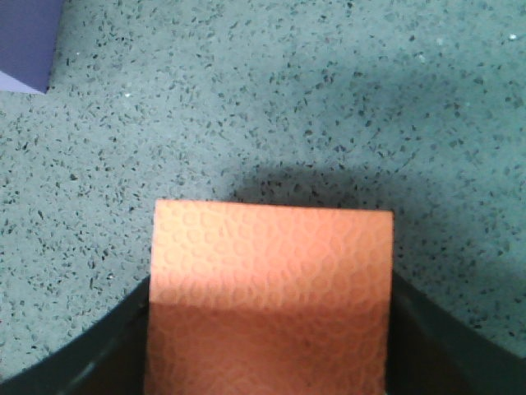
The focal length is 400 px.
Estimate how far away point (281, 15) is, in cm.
17.3
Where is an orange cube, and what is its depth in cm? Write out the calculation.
Pixel: (270, 300)
Endpoints: (149, 296), (388, 309)
Size in the image = √((388 − 149)² + (309 − 296)²) = 239 px
True size ≈ 5.4 cm
Distance = focal length × true size ÷ size in the image = 400 × 5.4 ÷ 239 = 9.0 cm
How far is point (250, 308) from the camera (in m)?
0.090
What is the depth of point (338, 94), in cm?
16.5
